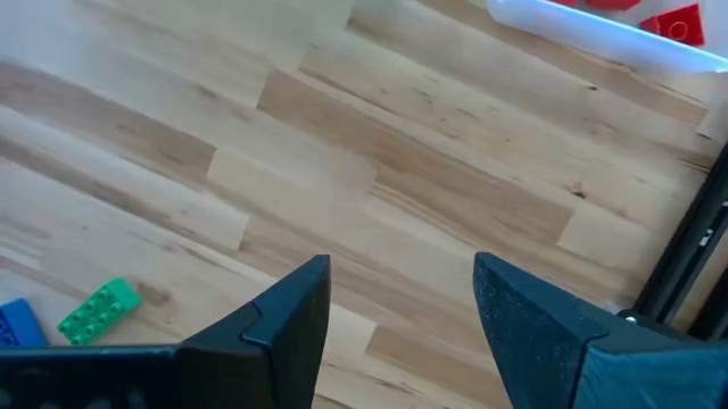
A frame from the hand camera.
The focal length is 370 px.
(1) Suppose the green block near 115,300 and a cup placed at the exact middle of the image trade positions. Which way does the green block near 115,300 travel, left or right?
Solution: right
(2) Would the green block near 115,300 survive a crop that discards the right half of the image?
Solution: yes
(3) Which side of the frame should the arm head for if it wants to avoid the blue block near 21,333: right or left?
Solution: right
